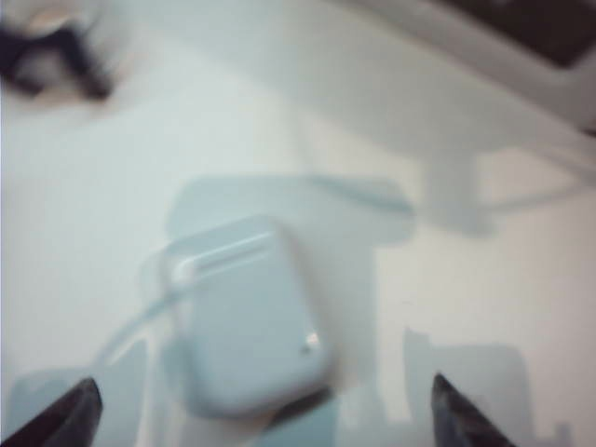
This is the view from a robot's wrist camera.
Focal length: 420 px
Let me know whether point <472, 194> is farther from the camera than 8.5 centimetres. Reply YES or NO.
YES
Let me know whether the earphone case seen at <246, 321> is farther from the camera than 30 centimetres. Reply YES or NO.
NO
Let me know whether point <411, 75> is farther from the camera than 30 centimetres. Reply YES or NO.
NO
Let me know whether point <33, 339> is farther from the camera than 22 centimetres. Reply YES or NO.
NO
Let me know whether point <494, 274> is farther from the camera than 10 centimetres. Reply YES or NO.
YES
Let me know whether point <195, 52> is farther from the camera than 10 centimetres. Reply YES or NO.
YES
